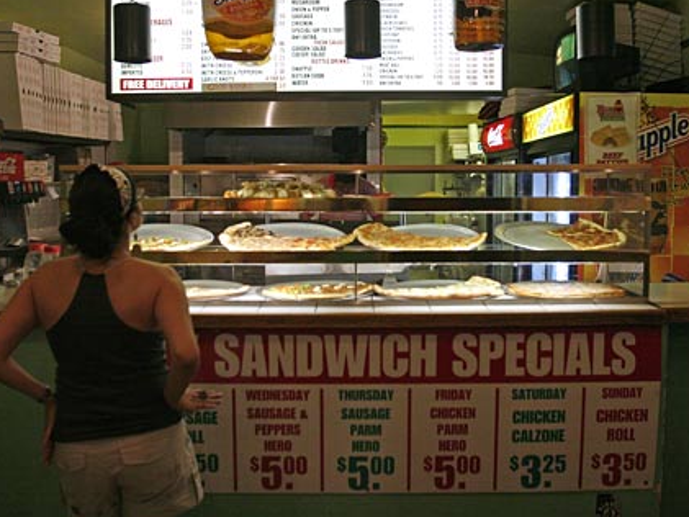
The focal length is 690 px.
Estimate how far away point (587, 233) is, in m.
2.447
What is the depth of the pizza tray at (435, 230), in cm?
253.5
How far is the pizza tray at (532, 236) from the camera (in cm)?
249.8
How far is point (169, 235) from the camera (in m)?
2.508
